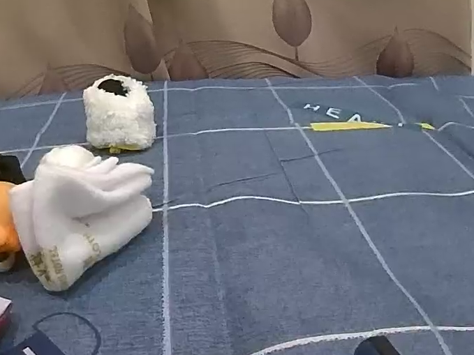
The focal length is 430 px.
Which half of the picture (left or right) would you mask so that the white plush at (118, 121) disappears?
Left.
Pushing the white cloth at (83, 206) leftward: does that bring it nearer the image centre?
No.
With 12 o'clock as straight ahead, which is closer to the direction of the white plush for a viewer at the camera looking where it looks: 9 o'clock or 3 o'clock?
9 o'clock.
To slide the white cloth at (83, 206) to the nearest side edge of the photo, which way should it move, left or right?
Left.
